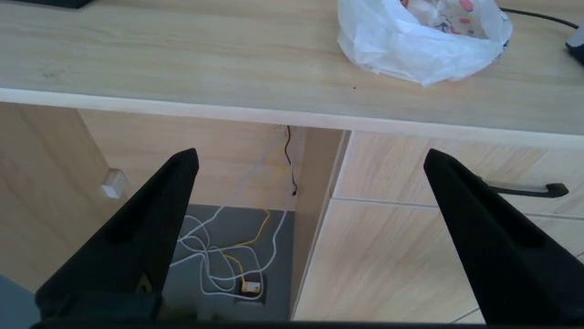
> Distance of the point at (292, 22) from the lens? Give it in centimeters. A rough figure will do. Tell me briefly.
The distance from the camera to the point at (292, 22) is 46 cm.
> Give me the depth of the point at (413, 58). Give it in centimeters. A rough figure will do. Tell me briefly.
Looking through the camera, the point at (413, 58) is about 30 cm away.
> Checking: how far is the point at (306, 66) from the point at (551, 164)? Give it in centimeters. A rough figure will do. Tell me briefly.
The distance of the point at (306, 66) from the point at (551, 164) is about 33 cm.
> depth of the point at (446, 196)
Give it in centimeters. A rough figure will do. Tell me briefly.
The estimated depth of the point at (446, 196) from the camera is 12 cm.
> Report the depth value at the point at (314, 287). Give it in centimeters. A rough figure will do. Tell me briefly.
The depth of the point at (314, 287) is 71 cm.
